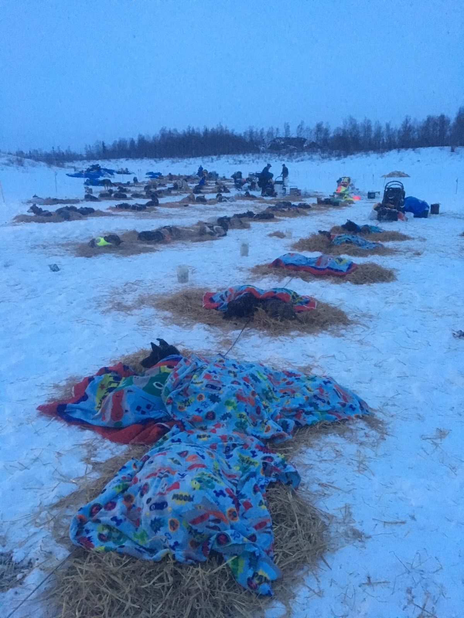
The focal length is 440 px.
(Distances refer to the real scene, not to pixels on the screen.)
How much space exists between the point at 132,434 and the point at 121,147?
80.6 meters

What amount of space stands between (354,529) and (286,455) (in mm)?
731

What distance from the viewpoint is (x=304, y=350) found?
16.5 ft

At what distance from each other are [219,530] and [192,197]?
1906 cm

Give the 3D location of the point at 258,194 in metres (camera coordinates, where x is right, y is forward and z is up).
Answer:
(1.40, 23.75, 6.17)

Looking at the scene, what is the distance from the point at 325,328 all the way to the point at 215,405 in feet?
8.70

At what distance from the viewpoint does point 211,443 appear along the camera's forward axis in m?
3.09

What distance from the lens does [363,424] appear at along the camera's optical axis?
12.0 feet

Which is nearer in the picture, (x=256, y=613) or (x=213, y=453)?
(x=256, y=613)

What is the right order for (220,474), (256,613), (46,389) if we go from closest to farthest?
1. (256,613)
2. (220,474)
3. (46,389)

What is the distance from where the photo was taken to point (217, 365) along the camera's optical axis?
378cm

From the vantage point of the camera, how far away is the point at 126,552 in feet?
7.70

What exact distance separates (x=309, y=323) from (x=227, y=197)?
51.6 ft

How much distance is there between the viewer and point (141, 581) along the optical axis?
222 centimetres

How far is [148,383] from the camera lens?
12.3ft

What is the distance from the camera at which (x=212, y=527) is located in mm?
2293

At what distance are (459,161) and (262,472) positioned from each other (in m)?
33.5

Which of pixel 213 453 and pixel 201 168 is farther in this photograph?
pixel 201 168

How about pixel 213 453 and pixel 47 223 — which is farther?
pixel 47 223

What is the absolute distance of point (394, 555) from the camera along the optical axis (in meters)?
2.45

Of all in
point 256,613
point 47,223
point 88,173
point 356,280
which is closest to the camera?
point 256,613

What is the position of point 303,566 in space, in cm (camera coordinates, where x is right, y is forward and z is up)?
(38, 237, -138)

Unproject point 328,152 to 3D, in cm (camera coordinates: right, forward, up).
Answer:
(988, 4516, 1596)
